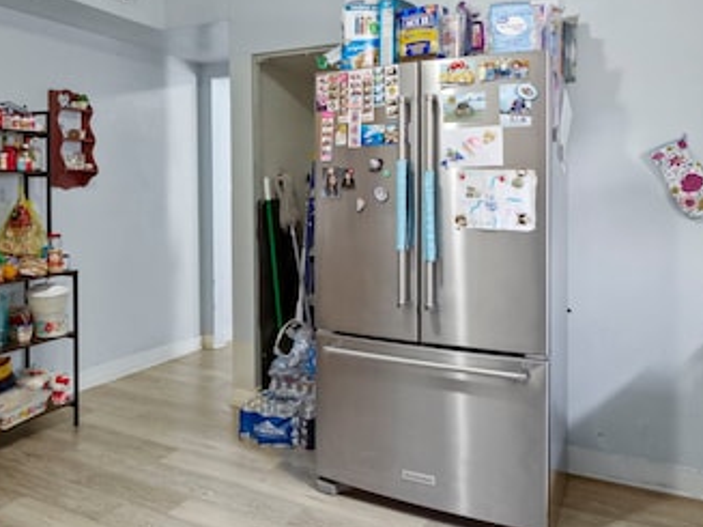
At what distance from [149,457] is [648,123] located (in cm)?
281

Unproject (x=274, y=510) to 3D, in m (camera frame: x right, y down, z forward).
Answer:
(-0.34, 1.01, 2.75)

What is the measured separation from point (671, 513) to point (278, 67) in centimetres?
302

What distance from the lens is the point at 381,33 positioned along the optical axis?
8.73 feet

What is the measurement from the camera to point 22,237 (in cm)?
323

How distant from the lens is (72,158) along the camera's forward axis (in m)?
3.76

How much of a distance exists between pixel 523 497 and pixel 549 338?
596 millimetres

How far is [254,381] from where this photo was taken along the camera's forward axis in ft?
13.0

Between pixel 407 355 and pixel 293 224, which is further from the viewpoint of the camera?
pixel 293 224

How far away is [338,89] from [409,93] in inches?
12.6

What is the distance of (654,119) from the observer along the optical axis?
3026 millimetres

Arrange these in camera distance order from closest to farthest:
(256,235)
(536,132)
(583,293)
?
(536,132) < (583,293) < (256,235)

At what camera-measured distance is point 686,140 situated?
9.77 ft

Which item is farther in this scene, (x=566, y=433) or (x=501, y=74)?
(x=566, y=433)

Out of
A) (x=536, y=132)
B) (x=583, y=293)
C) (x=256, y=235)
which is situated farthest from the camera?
(x=256, y=235)

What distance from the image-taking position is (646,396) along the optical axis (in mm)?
3175

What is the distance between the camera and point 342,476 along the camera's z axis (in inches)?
113

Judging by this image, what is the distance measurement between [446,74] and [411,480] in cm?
163

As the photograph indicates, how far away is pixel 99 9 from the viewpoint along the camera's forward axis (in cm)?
342

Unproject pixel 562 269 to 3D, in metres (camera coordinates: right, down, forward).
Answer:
(0.86, 0.01, 2.86)

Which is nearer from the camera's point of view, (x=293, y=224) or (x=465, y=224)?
(x=465, y=224)

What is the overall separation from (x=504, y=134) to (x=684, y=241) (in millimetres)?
1111

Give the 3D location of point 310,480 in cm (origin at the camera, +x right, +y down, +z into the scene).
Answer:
(-21, 98, 305)
